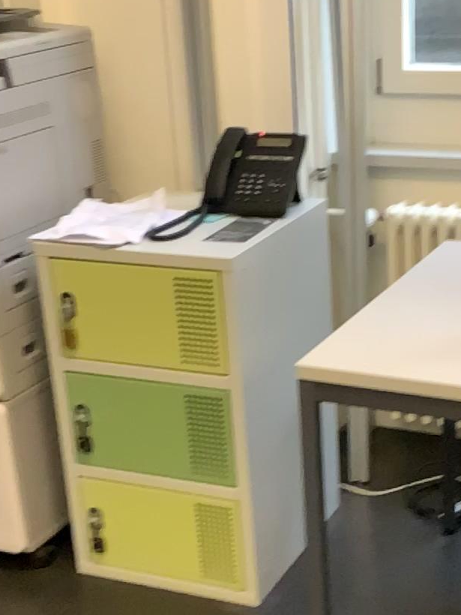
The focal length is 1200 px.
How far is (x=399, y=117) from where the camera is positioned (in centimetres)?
325

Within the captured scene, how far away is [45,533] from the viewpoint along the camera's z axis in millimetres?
2909

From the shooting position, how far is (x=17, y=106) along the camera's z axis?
104 inches

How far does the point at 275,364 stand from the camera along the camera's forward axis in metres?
2.66

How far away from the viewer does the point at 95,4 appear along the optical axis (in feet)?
9.80

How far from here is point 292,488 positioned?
277 cm

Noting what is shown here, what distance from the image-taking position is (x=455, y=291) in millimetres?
2282

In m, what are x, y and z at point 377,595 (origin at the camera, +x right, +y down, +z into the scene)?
(0.33, 0.64, 2.63)

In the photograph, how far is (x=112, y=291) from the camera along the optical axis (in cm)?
255

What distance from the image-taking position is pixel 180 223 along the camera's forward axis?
8.71 feet
